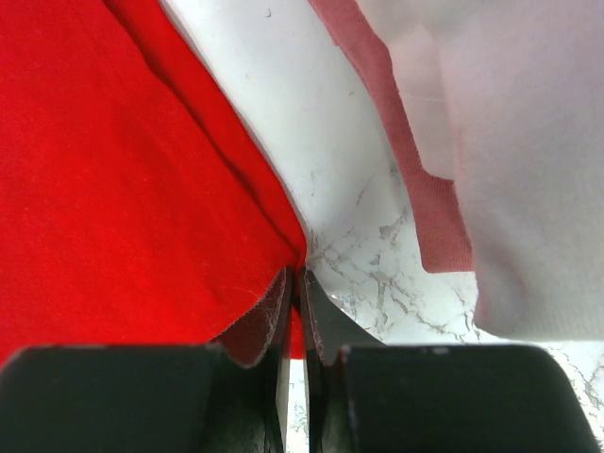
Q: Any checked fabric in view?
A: No
Q: Locate any red fabric with one point.
A: [104, 189]
